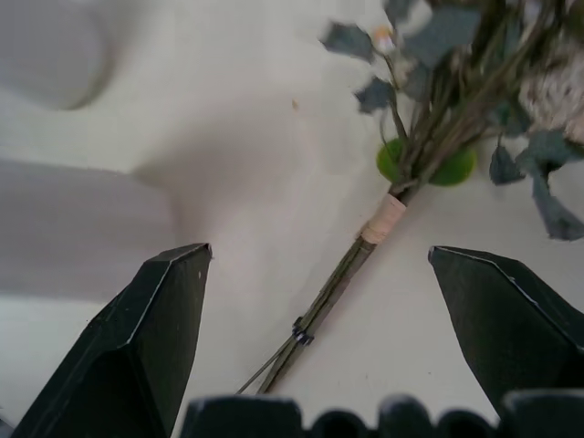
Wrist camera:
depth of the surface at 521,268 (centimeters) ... 7.3
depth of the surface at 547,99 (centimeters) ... 13.6
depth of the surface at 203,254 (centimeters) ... 9.7
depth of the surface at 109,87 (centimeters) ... 25.8
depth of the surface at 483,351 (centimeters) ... 7.8
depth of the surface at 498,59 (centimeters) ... 13.4
